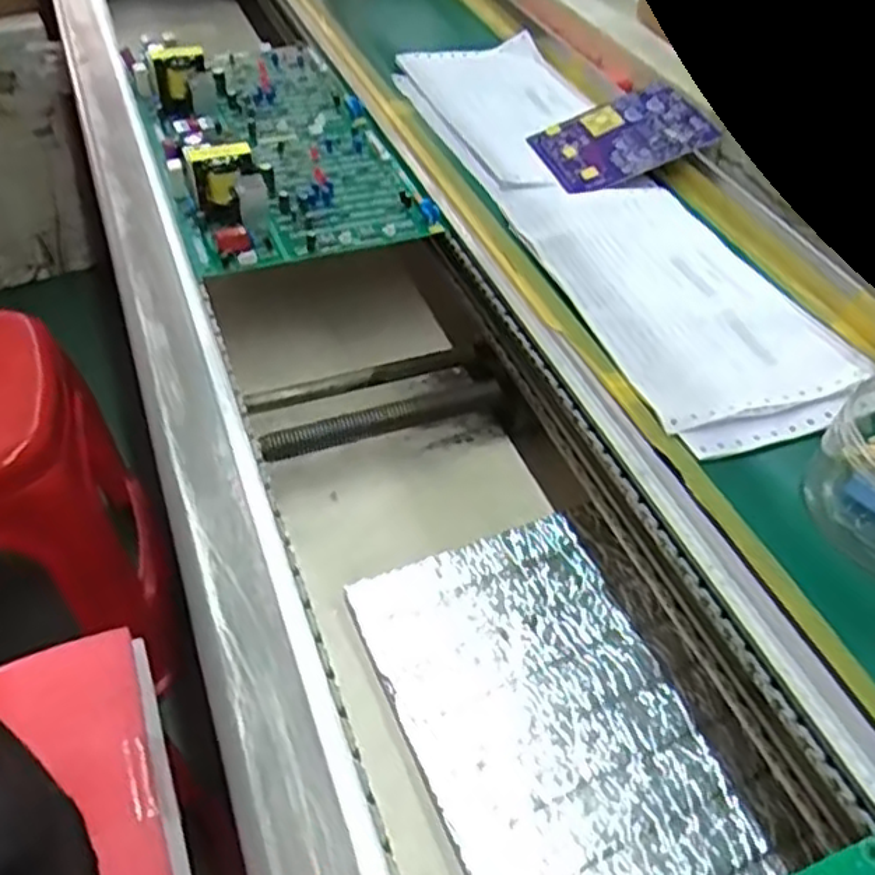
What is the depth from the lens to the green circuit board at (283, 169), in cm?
66.2
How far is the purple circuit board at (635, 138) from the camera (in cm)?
65.1
